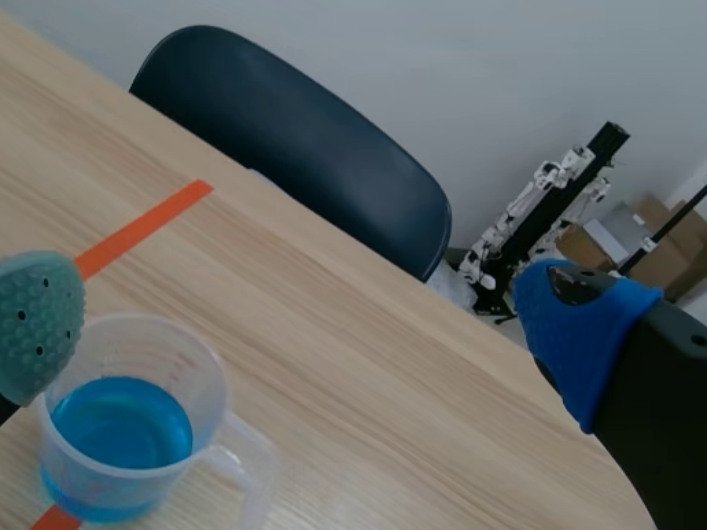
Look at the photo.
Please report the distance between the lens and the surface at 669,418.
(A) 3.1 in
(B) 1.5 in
A
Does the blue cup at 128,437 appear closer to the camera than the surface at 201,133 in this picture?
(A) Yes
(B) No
A
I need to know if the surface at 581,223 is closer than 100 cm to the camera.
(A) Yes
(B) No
B
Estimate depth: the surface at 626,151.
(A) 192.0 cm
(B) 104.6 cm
A
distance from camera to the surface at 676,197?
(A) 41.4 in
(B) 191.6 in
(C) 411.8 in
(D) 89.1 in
D
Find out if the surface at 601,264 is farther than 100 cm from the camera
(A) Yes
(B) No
A
